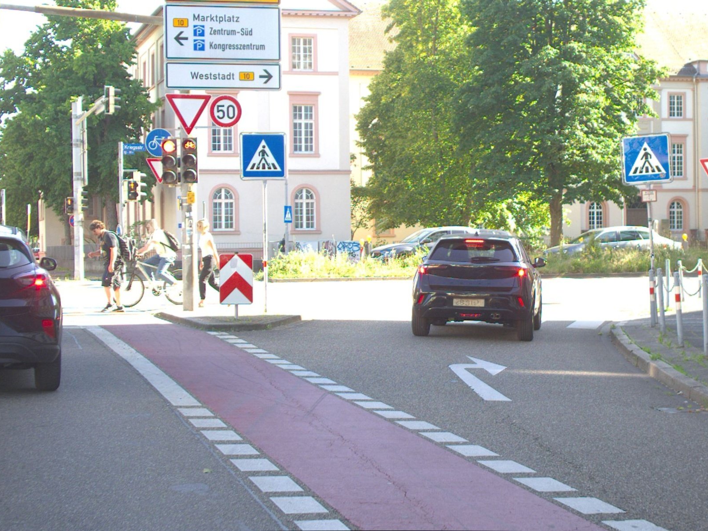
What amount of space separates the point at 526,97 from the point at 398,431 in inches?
2292

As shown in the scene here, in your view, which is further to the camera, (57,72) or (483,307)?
(57,72)

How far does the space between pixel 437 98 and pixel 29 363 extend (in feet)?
200

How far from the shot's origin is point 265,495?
8.92 meters

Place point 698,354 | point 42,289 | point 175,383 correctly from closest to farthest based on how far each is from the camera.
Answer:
1. point 42,289
2. point 175,383
3. point 698,354

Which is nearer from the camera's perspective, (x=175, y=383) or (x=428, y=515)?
(x=428, y=515)

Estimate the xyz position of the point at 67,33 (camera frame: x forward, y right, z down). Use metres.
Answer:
(76.10, -14.35, -11.51)

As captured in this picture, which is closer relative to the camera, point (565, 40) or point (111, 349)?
point (111, 349)

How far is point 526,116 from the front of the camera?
68289mm

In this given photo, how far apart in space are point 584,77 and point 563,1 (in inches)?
165

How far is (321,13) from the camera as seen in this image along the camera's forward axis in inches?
2948

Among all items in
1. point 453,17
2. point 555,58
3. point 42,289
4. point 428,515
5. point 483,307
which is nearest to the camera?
point 428,515

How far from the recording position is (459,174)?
74836 mm

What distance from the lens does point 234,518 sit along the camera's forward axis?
8.09 m

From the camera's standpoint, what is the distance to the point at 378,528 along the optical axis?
25.9 feet

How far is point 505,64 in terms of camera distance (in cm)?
6889

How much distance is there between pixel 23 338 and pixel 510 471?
17.5 ft

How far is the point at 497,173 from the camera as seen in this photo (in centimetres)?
6860

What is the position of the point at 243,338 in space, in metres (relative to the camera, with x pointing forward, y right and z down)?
(20.56, -1.50, 0.99)

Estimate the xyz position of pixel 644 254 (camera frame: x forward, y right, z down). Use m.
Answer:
(48.19, 9.27, -0.34)

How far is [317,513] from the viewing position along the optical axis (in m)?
8.26

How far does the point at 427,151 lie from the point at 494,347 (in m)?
55.5

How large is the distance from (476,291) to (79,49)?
5867 centimetres
